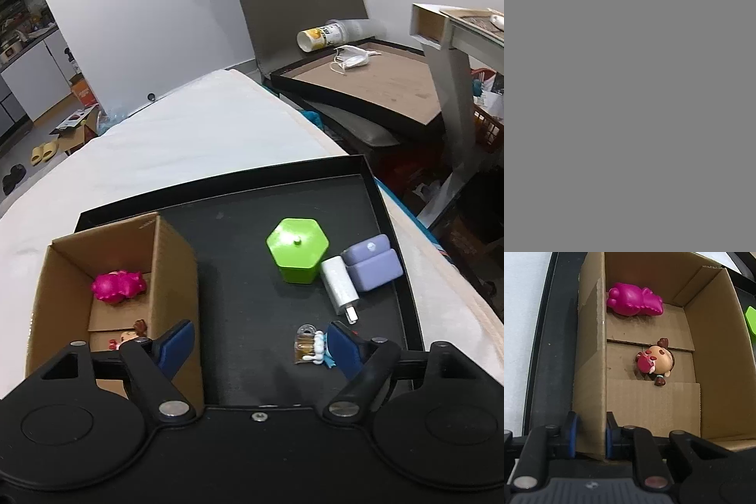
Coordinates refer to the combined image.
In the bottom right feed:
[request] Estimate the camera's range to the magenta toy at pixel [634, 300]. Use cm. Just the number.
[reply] 22.7
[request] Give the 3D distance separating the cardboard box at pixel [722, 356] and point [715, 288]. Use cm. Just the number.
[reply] 7.8
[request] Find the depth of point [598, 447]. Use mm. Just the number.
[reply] 121
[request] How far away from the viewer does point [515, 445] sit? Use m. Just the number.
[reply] 0.086
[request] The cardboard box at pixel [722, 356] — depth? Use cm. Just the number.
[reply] 22.6
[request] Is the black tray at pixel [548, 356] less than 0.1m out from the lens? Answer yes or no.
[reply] no
